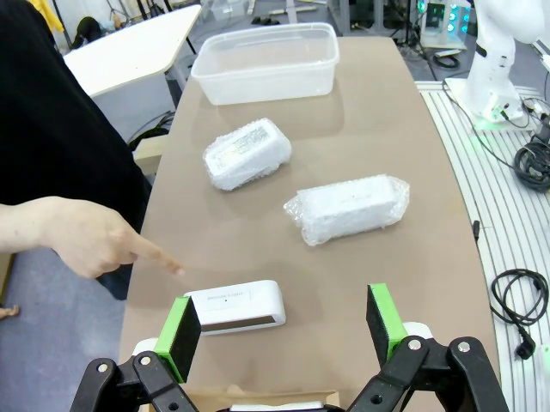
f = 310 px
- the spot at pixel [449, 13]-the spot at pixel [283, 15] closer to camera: spot at pixel [449, 13]
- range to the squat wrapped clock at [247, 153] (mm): 533
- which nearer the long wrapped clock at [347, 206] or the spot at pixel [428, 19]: long wrapped clock at [347, 206]
